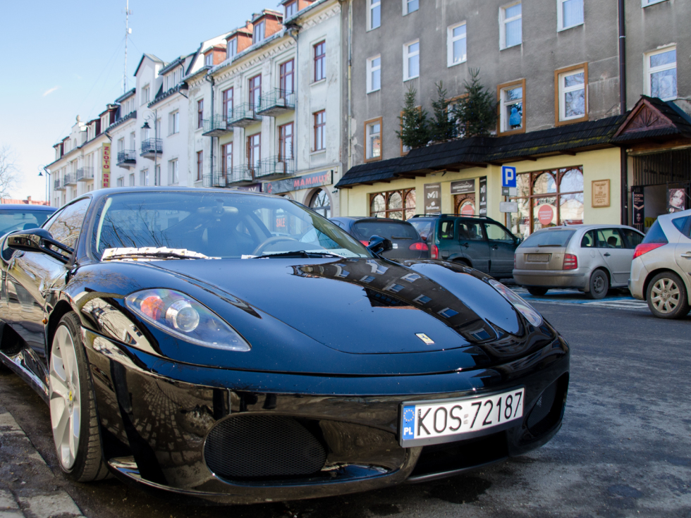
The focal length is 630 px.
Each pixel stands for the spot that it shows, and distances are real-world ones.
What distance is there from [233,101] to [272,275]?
3548cm

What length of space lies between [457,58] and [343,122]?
6.74 meters

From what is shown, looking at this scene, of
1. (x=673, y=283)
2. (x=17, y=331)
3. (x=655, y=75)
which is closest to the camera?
(x=17, y=331)

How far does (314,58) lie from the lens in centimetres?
2999

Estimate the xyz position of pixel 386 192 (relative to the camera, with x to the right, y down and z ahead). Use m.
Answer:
(1.69, -2.72, 26.12)

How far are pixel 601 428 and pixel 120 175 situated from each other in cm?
5572

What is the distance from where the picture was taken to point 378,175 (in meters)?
25.0

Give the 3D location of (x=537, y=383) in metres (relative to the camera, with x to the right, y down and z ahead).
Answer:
(0.71, 0.46, 2.36)

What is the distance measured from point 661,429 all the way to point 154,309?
2.68 meters

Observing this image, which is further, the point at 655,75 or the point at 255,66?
the point at 255,66

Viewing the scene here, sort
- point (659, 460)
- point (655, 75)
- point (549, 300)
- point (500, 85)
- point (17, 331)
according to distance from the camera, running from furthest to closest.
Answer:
point (500, 85) > point (655, 75) > point (549, 300) > point (17, 331) > point (659, 460)

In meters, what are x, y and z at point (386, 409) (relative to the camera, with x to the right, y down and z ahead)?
(0.13, 0.47, 1.96)

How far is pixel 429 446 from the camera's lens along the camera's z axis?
201cm

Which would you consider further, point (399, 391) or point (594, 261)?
point (594, 261)

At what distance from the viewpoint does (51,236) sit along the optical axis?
3252 mm

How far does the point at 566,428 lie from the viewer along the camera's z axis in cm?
332

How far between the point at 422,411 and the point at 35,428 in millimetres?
2387

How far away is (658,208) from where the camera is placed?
17.7 meters

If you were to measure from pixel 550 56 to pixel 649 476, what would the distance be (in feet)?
62.0

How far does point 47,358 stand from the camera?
116 inches

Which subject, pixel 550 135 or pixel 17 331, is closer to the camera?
pixel 17 331

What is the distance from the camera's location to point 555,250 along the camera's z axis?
12.4m

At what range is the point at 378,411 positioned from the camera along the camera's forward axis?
1.96 metres
